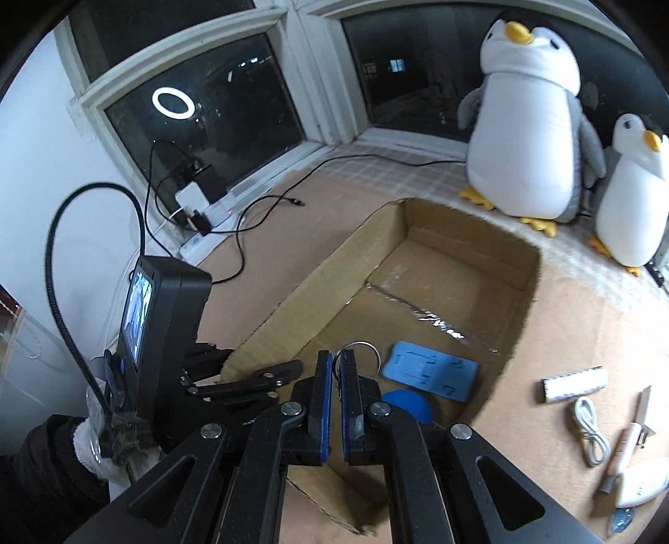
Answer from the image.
> I'd like to know the distance between the spot at pixel column 325, row 400 and the spot at pixel column 508, row 300. (Unit: cm)
22.0
> Need the farther of the spot at pixel column 325, row 400 and the spot at pixel column 508, row 300 from the camera.
spot at pixel column 508, row 300
> At what distance from the camera does the spot at pixel column 317, row 186 appear, in cm?
44.1
> Tell me how far into the scene the spot at pixel column 341, row 330 sits, measured from the camera. (Unit: cm)
25.2
> What's the z-distance of the spot at pixel column 201, row 388 from the camera, in cm?
14.5
> how far between the spot at pixel column 460, row 338 and the spot at pixel column 201, row 388
(Unit: cm)
21.3
> Compute the depth of the spot at pixel column 460, row 338 in camera coordinates. (Unit: cm)
21.1
> So how far away from us is the spot at pixel column 146, row 423 in this picture, in cm?
9.1
